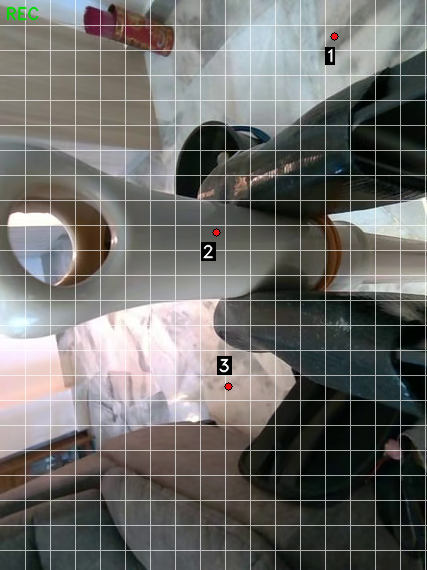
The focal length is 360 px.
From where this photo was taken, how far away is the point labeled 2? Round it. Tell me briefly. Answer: 0.07 m.
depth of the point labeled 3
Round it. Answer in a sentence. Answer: Its depth is about 1.32 m.
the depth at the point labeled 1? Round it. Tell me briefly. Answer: About 0.86 m.
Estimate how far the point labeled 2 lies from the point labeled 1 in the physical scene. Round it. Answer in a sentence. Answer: They're about 1.01 m apart.
